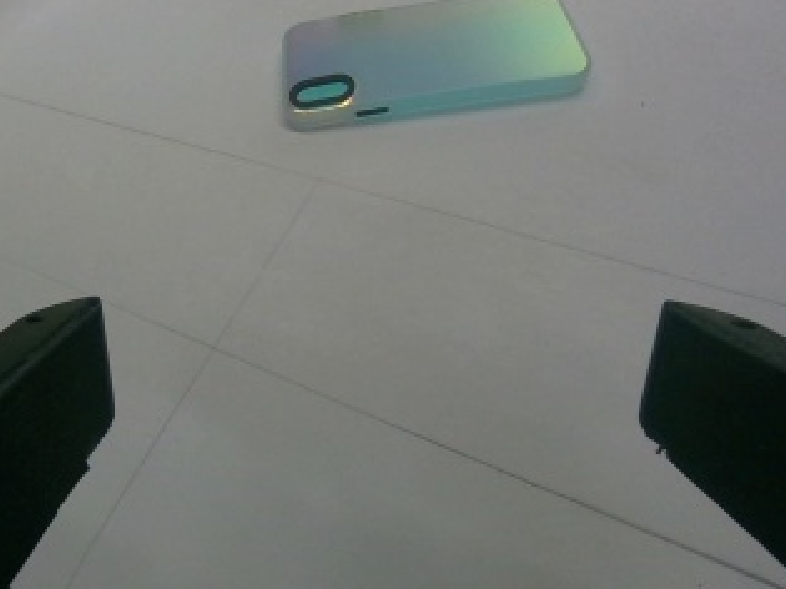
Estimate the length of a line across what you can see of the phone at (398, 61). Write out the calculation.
Actual size ≈ 14.7 cm
Edge pixels: (285, 77), (577, 38)
Size in pixels = √((577 - 285)² + (77 - 38)²) = 295 px
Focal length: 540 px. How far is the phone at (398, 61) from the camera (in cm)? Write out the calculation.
Depth = focal length · actual size / size in pixels = 540 · 14.7 / 295 = 26.9 cm
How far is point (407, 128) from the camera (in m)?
0.260
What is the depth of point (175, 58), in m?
0.318
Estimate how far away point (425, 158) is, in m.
0.248
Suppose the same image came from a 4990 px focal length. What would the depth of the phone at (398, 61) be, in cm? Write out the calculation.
Depth = focal length · actual size / size in pixels = 4990 · 14.7 / 295 = 248.7 cm
